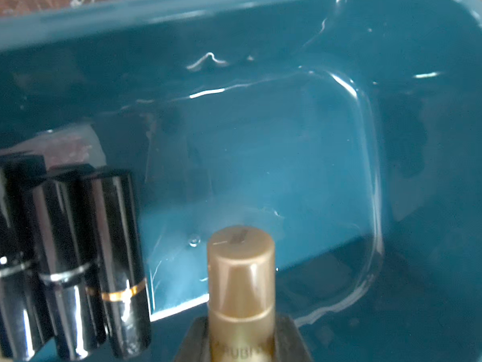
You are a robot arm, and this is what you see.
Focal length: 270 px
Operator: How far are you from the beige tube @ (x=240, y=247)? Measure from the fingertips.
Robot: 1.6 in
